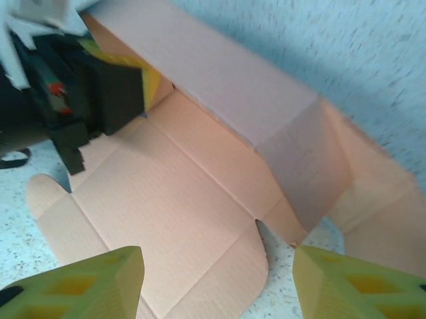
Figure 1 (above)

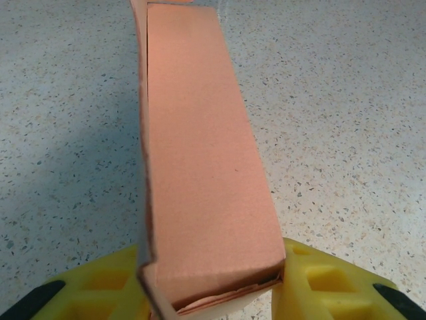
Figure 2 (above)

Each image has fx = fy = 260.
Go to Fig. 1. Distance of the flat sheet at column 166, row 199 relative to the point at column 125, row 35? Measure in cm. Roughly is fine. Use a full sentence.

The distance separating the point at column 125, row 35 and the flat sheet at column 166, row 199 is roughly 13 cm.

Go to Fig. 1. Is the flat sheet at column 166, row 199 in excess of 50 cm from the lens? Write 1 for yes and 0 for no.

0

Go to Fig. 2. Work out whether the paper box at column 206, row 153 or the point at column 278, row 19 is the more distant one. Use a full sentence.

Comparing how far the paper box at column 206, row 153 and the point at column 278, row 19 are from the camera, the farther is the point at column 278, row 19.

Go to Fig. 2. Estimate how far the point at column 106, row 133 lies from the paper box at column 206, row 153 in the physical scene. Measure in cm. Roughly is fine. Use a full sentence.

Taking depth into account, the paper box at column 206, row 153 and the point at column 106, row 133 are 16 cm apart.

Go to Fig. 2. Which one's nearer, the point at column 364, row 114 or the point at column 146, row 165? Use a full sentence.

Between the point at column 364, row 114 and the point at column 146, row 165, the one that comes first in depth is the point at column 146, row 165.

